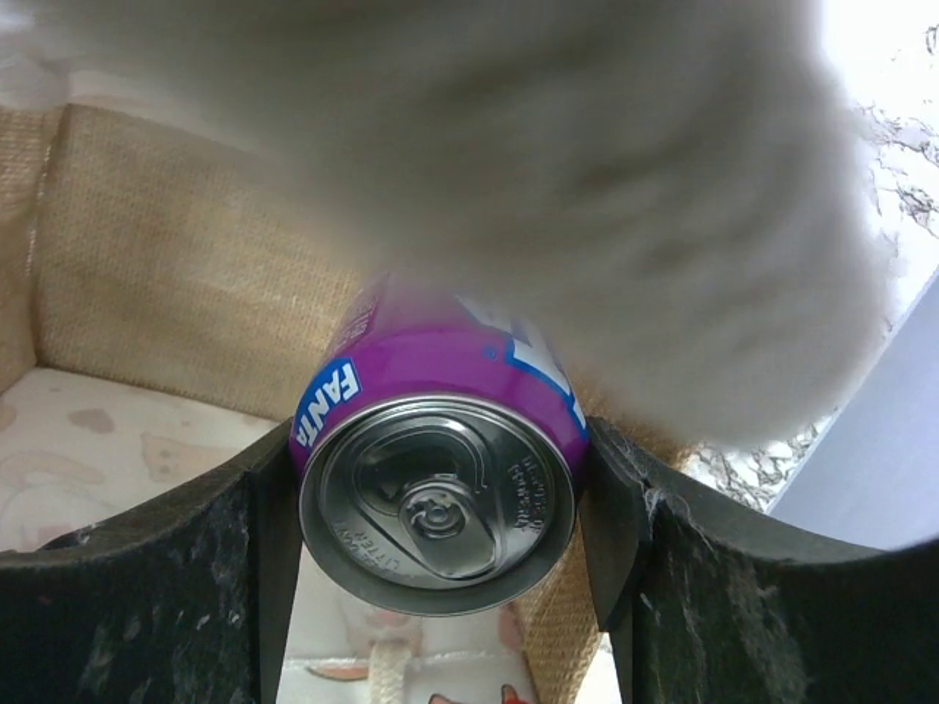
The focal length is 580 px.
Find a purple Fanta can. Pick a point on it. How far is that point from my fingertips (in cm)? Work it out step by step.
Where the fingertips would meet: at (445, 425), depth ≈ 14.9 cm
Purple Fanta can: at (437, 433), depth ≈ 11.0 cm
Ahead = object depth − fingertip depth = 11.0 − 14.9 = -3.9 cm
Right of the fingertips ≈ 0.0 cm
Down from the fingertips ≈ -0.3 cm
Straight-line distance = √(ahead² + right² + down²) = √((-3.9)² + 0.0² + (-0.3)²) = 3.9 cm
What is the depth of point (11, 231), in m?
0.229
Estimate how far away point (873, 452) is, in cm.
34.4
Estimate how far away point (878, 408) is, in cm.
34.2
